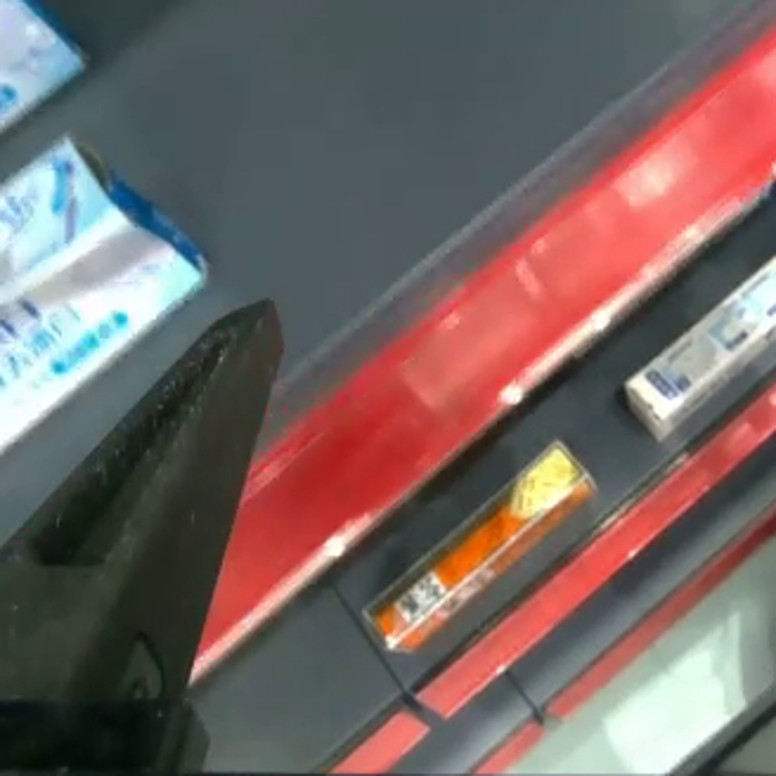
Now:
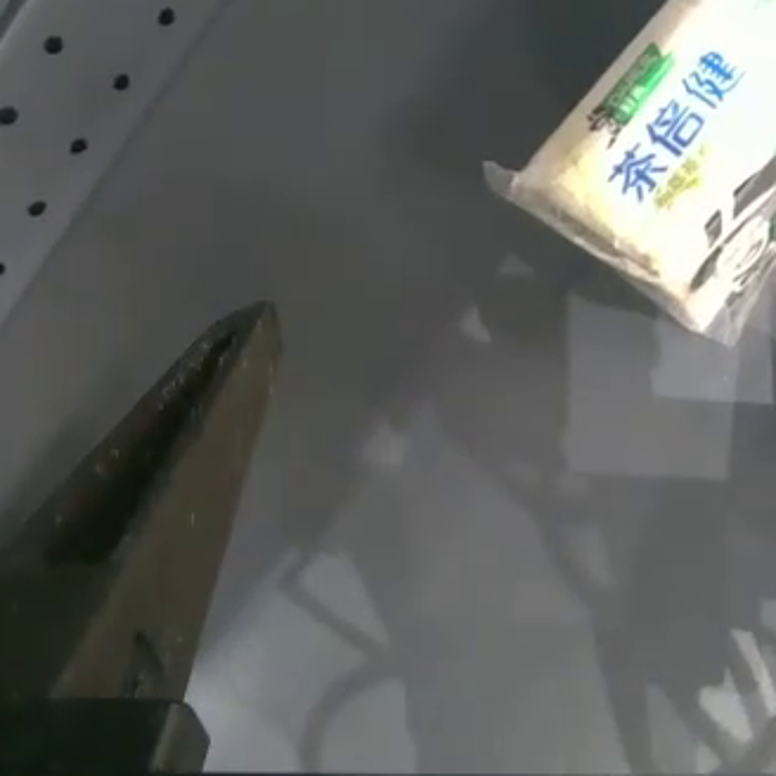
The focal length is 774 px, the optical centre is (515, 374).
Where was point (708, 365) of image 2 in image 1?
out of view
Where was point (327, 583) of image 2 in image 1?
[231, 4]
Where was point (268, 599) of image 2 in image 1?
[178, 19]
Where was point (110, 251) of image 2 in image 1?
out of view
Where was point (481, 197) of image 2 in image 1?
out of view
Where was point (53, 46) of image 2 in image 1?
out of view
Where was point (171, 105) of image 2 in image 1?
out of view
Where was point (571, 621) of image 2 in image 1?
[416, 8]
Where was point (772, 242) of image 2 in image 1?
out of view
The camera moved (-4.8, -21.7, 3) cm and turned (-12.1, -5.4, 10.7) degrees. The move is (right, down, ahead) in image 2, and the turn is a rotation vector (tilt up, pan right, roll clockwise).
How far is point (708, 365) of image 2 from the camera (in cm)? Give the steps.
Same point in image 1: out of view, so can't triangulate
Depth by eye ≈ 18.2 cm
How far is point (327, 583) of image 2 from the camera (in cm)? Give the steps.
Same point in image 1: (231, 4)
Lens distortion: small
Corrected for the turn = (231, 4) rotated by (12.1, 5.4, -10.7) degrees = (196, -141)
Disparity in y = -141 − 583 = -724 px
Pixels from centre = -141 − 374 = -515 px
Depth = (focal length × move down − pixels from centre × move ahead) ÷ disparity = (774 × (-21.7) − (-515) × 3) ÷ (-724) = (-16795.8 − (-1545)) ÷ (-724) = -15250.8 ÷ (-724) = 21.1 cm
